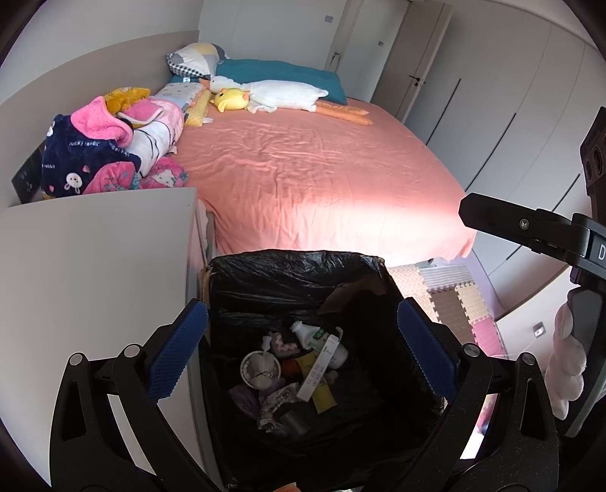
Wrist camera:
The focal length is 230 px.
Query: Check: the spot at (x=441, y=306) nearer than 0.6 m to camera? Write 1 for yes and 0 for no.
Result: 0
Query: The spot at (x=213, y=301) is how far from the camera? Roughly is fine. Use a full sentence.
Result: The photo places the spot at (x=213, y=301) at a depth of 0.4 m.
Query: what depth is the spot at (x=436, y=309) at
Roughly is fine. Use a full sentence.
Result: The depth of the spot at (x=436, y=309) is 1.2 m.
